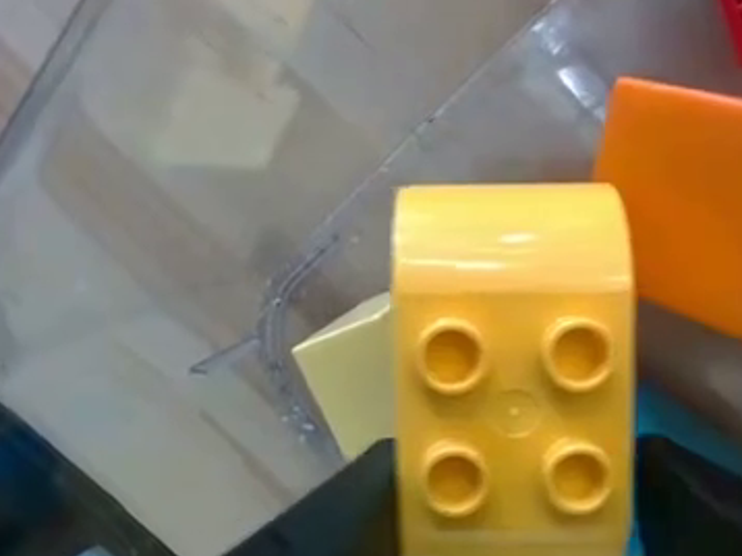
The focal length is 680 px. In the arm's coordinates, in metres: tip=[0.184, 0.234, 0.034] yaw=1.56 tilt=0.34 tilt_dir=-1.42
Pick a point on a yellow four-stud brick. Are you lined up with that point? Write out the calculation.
Yellow four-stud brick: at (510, 413)
Where the gripper would land: (535, 475)
Gap right in the picture ≈ 0.000 m
Gap up in the picture ≈ 0.019 m
Picture right, in the arm's axes = (cos(yaw), sin(yaw)) = (cos(1.56), sin(1.56)) = (0.011, 1.000)
Picture up, in the arm's axes = (-sin(yaw), cos(yaw)) = (-1.000, 0.011)
Move = gap right × picture right + gap up × picture up = 0.000 × (0.011, 1.000) + 0.019 × (-1.000, 0.011) = (-0.019, 0.000) m
Goal = tip + move = (0.184, 0.234) + (-0.019, 0.000) = (0.165, 0.234) m
Length of the move = √((-0.019)² + 0.000²) = 0.019 m
Lined up (within 0.02 m)? 0.019 < 0.02, so yes
